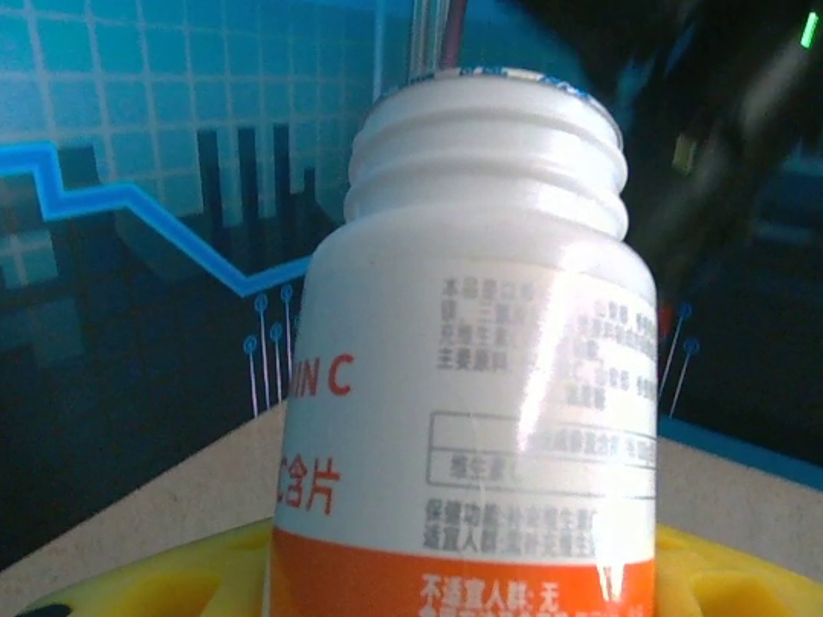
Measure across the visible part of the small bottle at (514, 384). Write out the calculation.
Physical span ≈ 3.9 cm
Opposite edges: (290, 381), (655, 387)
Apparent span = √((655 − 290)² + (387 − 381)²) = 365 px
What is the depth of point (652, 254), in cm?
21.0
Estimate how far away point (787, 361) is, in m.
0.629
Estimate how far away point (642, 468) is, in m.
0.060
